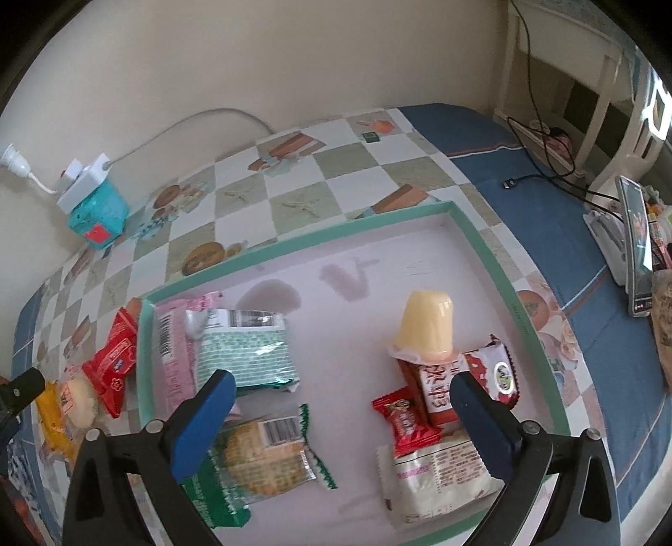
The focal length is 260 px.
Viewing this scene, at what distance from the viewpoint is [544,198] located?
0.776 ft

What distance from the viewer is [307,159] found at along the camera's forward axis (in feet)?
0.956

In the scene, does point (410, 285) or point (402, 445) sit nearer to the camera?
point (402, 445)

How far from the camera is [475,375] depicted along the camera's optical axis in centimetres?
13.8

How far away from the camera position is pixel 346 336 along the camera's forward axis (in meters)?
0.187

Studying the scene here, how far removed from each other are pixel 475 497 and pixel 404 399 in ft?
0.288

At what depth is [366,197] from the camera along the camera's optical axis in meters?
0.248

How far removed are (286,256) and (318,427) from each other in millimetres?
134

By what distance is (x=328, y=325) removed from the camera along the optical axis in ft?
0.629

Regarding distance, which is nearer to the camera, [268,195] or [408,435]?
[408,435]

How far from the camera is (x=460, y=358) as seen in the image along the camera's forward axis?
0.477 ft

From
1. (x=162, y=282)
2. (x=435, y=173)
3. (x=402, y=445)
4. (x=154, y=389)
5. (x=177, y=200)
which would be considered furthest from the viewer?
(x=177, y=200)

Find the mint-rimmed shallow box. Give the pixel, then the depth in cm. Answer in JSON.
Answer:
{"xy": [501, 278], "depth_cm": 16.9}

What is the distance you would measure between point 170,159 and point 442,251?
0.403m

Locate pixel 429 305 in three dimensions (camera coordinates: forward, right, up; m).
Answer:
(0.143, 0.052, -0.005)

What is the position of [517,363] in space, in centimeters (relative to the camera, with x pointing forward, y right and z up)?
(15.8, 13.5, -5.1)

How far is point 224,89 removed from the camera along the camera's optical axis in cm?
24.6

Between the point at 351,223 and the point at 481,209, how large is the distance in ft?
0.482
